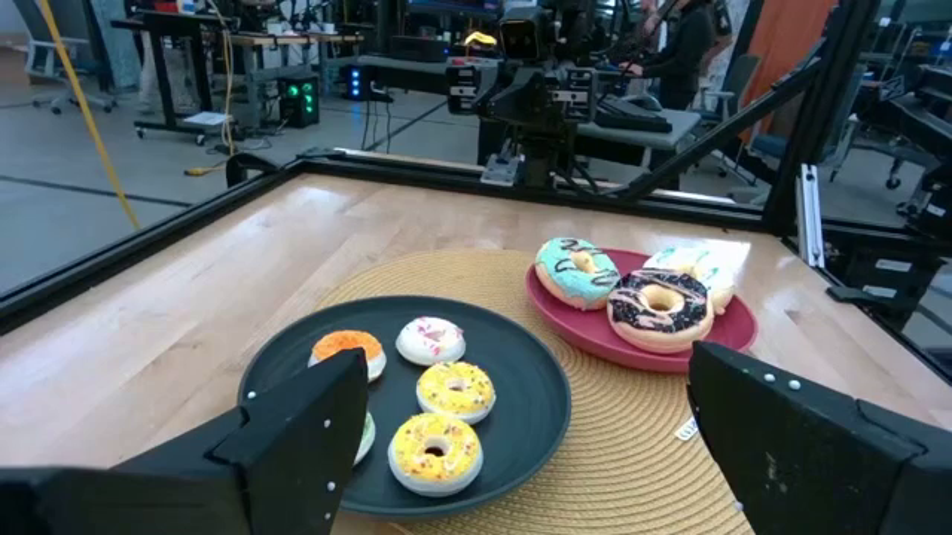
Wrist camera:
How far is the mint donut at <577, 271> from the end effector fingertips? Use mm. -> 332mm
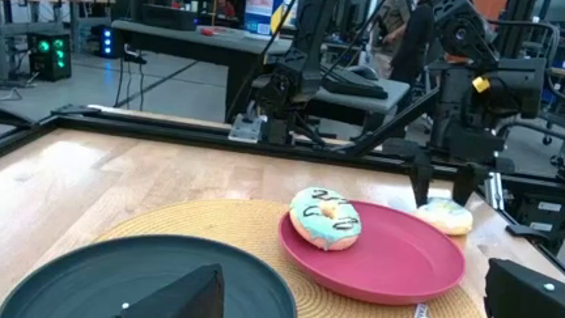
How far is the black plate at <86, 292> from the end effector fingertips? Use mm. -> 286mm
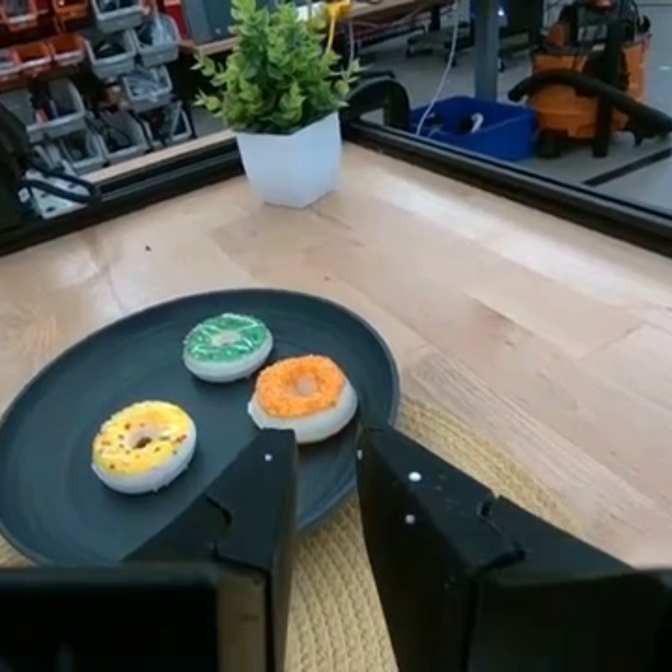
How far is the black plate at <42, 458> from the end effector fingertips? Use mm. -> 220mm
